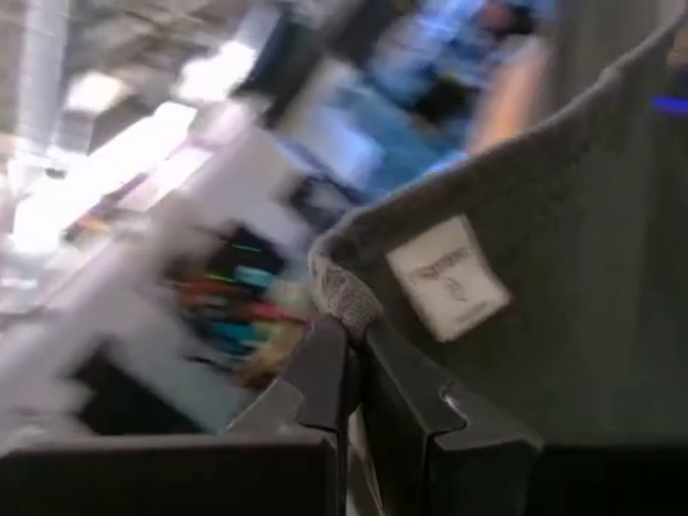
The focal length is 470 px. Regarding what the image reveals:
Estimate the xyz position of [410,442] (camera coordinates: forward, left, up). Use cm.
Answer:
(6.6, -0.9, -2.6)

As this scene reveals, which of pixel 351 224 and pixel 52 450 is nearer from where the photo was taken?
pixel 52 450

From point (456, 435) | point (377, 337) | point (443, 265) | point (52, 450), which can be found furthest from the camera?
point (443, 265)

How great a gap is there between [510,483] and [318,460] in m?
0.02

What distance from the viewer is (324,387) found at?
0.235 ft

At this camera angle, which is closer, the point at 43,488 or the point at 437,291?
the point at 43,488

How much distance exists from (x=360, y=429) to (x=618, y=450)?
6.5 centimetres

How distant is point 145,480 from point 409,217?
11.0cm

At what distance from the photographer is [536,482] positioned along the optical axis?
0.122ft

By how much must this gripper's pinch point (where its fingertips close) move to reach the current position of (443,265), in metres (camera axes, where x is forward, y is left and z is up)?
(0.034, -0.028, 0.018)

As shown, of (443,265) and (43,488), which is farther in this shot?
(443,265)

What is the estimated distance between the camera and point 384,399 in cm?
7.9

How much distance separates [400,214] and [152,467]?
10.7cm

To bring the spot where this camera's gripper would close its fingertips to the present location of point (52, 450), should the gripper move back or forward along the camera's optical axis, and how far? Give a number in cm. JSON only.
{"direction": "back", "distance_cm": 7.6}

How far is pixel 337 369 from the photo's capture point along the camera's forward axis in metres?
0.08

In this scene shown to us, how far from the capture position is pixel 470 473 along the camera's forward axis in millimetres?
48

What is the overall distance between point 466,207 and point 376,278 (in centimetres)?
3.8

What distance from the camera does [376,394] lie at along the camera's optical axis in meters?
0.08

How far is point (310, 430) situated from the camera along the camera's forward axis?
0.195ft

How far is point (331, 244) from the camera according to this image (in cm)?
12.2

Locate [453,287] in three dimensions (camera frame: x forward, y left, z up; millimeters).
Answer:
(147, -34, -9)

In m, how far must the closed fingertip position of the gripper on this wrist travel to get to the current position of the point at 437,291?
0.04

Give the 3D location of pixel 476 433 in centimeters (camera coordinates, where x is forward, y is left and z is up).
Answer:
(5.9, -1.6, -2.2)

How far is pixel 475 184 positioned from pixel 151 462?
5.16 inches

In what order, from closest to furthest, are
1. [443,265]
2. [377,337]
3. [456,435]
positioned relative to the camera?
[456,435] < [377,337] < [443,265]

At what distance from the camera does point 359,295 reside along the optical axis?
0.10 metres
